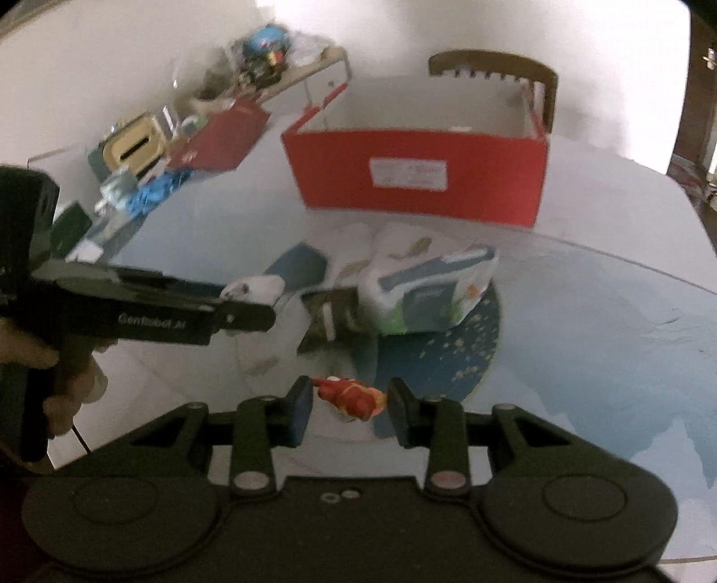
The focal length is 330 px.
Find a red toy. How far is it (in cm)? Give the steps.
Position in the image: (352, 397)
Endpoints: (340, 411), (354, 380)
Span in pixels = sqrt((354 - 340)^2 + (411 - 380)^2) = 34 px
Actual span: about 1.5 cm
Depth = focal length * actual span / span in pixels = 330 * 1.5 / 34 = 14.6 cm
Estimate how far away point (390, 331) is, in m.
0.252
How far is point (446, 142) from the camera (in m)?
0.277
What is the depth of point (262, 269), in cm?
36.4
